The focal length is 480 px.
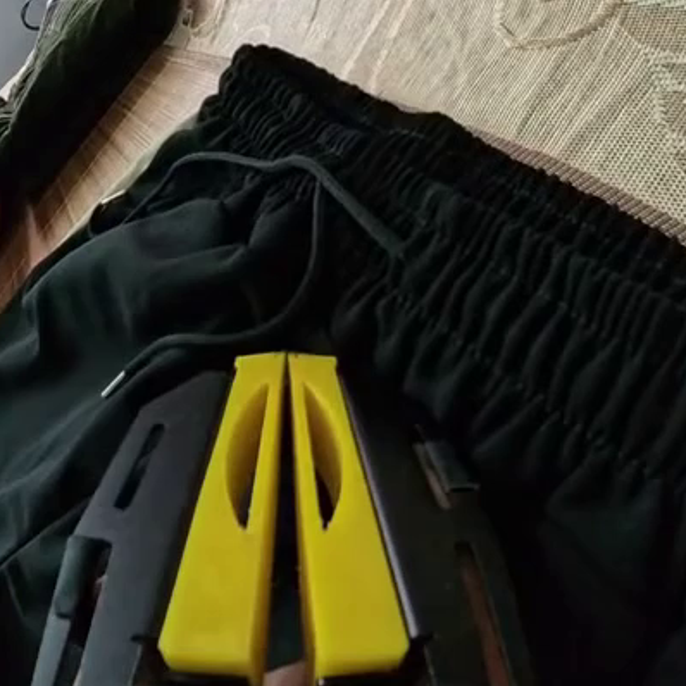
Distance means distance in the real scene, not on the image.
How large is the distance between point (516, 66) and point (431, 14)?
0.070 m

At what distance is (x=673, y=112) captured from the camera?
147 mm

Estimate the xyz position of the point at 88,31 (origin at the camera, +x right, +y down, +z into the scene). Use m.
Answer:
(-0.286, -0.375, 0.452)

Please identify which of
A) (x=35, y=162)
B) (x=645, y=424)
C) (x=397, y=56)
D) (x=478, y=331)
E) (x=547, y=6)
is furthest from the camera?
(x=35, y=162)

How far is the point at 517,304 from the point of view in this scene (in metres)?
0.131

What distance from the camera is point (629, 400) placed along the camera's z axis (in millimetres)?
108

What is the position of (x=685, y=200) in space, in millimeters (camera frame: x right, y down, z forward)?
(118, -50, 140)

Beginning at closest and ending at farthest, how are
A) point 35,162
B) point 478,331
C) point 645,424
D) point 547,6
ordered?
point 645,424 < point 478,331 < point 547,6 < point 35,162

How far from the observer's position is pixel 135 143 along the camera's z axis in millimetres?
422

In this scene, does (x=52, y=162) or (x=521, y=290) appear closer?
(x=521, y=290)

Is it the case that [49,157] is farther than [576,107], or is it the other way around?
[49,157]

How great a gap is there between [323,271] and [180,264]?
0.076m

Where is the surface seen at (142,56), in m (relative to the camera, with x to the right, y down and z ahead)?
(-0.233, -0.355, 0.498)

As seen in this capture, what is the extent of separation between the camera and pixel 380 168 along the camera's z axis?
181 mm

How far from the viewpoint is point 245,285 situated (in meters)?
0.193

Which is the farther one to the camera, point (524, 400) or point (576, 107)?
point (576, 107)

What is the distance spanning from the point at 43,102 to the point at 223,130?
386 mm

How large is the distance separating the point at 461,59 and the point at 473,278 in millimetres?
144

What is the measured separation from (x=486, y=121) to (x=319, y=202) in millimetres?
89

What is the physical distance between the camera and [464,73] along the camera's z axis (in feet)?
0.699

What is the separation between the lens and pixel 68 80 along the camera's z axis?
1.527ft

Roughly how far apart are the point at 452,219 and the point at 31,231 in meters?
0.546

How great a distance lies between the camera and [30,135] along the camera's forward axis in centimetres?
47.5
